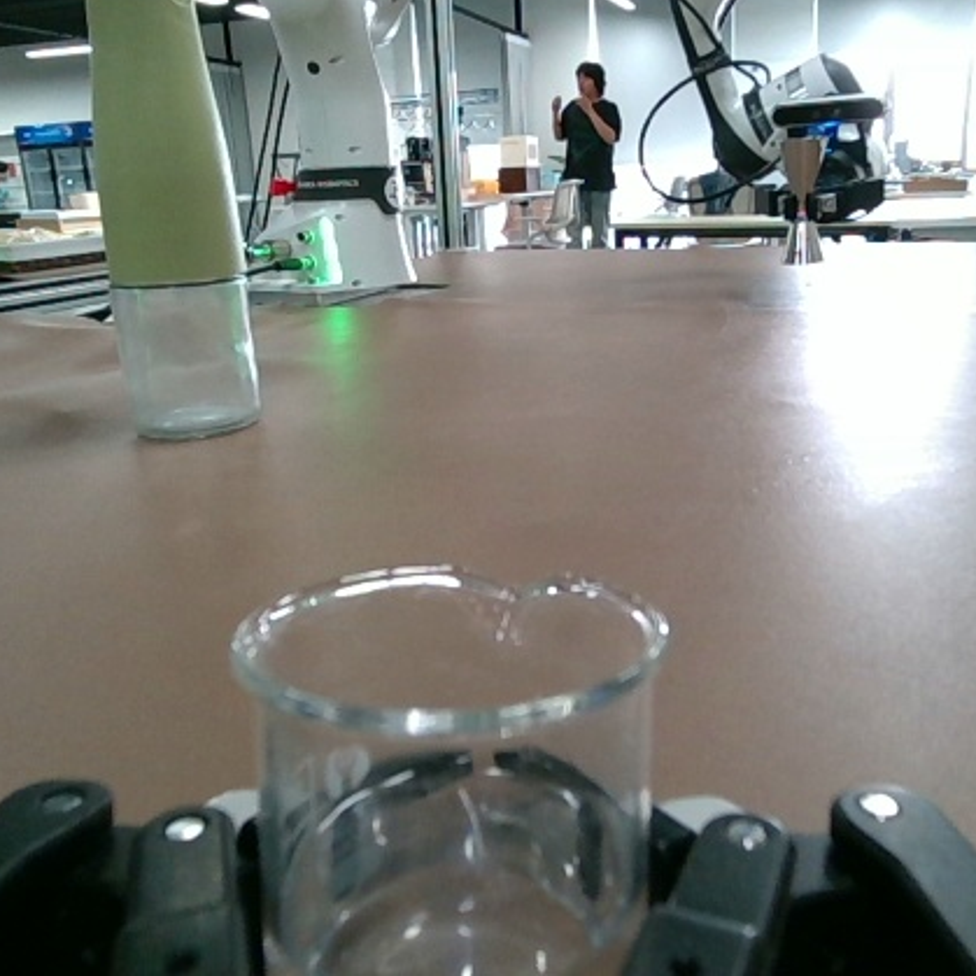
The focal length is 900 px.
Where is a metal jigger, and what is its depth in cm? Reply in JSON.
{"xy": [797, 150], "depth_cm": 87.2}
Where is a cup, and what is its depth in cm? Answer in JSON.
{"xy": [432, 690], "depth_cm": 18.5}
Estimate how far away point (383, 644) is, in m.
0.192
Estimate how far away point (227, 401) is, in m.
0.497
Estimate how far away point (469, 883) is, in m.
0.150
